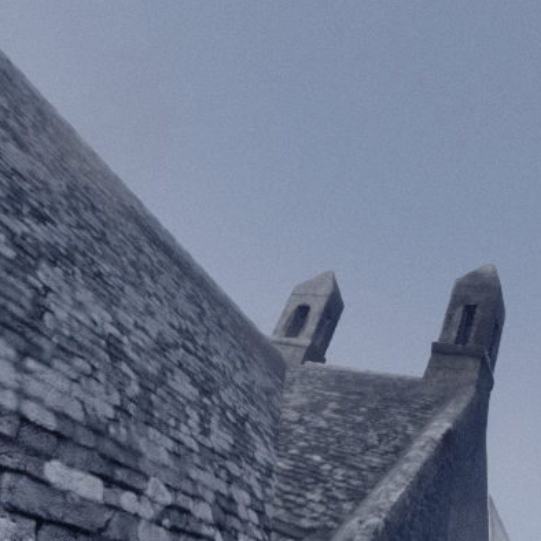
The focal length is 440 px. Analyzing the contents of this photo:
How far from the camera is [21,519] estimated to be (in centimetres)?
270

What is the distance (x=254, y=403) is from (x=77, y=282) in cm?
433

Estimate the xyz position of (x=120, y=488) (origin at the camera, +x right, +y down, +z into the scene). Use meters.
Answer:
(-1.25, 1.84, 3.62)

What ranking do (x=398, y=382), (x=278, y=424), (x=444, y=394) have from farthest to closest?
(x=398, y=382), (x=444, y=394), (x=278, y=424)

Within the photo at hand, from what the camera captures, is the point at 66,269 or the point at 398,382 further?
the point at 398,382

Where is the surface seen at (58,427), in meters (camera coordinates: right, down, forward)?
(-1.65, 1.25, 3.50)

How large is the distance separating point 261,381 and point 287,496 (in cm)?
373

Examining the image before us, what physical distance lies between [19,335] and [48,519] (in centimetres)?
159

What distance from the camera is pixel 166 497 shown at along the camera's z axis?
406 centimetres

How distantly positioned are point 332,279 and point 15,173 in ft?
38.8

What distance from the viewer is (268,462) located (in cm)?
699

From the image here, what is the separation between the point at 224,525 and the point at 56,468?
2.21 metres

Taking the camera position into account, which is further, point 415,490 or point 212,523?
point 415,490

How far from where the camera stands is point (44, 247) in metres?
5.19

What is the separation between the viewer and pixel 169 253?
1019 centimetres

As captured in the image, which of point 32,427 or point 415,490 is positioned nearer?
point 32,427

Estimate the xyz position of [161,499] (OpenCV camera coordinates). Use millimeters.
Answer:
(-1007, 2148, 3979)

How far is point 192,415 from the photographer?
568cm

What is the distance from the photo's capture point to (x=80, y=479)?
3.32m

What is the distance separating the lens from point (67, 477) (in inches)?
127

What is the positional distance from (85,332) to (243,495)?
2.83m

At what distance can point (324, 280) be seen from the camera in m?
16.2

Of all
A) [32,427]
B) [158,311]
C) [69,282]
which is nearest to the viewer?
[32,427]
